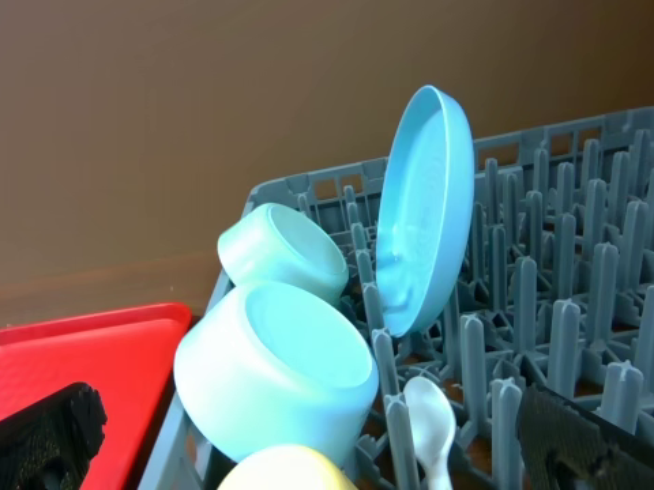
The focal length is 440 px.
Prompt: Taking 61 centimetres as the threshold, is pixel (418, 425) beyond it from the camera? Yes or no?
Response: No.

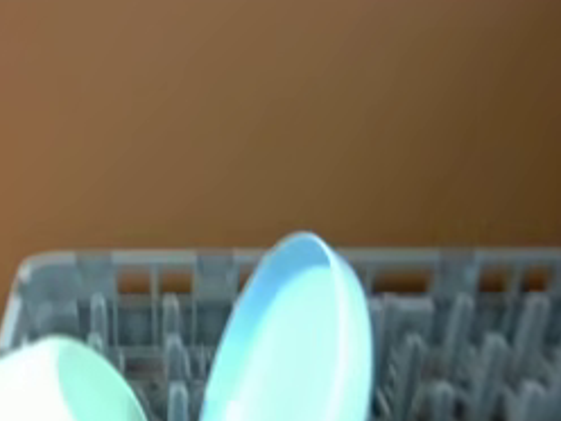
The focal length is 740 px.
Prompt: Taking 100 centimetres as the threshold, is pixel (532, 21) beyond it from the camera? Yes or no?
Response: No.

